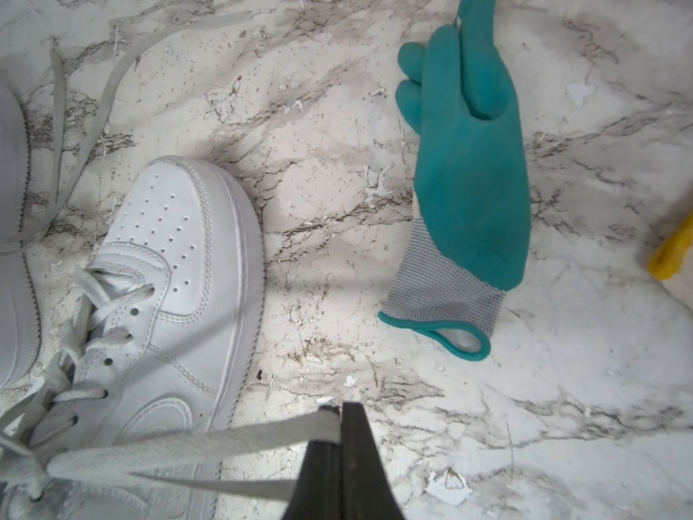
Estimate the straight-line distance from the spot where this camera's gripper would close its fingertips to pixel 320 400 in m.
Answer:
0.113

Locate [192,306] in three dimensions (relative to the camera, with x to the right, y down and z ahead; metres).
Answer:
(-0.091, 0.026, 0.167)

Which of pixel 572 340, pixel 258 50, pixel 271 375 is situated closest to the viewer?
pixel 572 340

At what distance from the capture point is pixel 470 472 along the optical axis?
0.182 m

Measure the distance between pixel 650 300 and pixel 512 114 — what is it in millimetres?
128

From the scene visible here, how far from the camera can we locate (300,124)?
0.722 feet

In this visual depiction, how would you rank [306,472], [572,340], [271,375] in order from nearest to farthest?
[306,472] → [572,340] → [271,375]

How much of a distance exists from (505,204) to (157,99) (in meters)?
0.284

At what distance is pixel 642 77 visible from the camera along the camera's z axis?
184 millimetres

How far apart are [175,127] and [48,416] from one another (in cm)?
20.6

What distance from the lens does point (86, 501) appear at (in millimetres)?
135

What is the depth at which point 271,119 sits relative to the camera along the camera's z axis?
0.225 meters

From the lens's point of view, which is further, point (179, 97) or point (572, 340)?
point (179, 97)

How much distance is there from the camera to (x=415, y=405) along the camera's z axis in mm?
190

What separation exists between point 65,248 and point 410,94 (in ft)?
1.031

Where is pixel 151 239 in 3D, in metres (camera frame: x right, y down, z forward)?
(-0.113, -0.011, 0.163)

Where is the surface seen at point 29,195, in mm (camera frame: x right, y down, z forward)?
(-303, -57, 261)

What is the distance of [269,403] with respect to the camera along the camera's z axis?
8.11 inches

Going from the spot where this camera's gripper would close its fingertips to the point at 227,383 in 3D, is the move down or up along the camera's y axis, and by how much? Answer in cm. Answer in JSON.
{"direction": "down", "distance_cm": 2.3}

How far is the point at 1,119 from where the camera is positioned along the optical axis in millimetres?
246

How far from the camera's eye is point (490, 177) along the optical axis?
0.166 meters

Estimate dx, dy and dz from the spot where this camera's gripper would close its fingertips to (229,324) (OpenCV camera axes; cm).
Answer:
(-7.0, -1.2, 8.4)

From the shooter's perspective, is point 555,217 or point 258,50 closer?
point 555,217

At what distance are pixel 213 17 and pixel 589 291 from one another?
1.110ft

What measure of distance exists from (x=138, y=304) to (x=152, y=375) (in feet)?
0.121

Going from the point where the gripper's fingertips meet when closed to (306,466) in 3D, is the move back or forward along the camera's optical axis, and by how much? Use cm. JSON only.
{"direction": "back", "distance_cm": 2.7}

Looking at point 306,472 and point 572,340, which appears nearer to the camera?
point 306,472
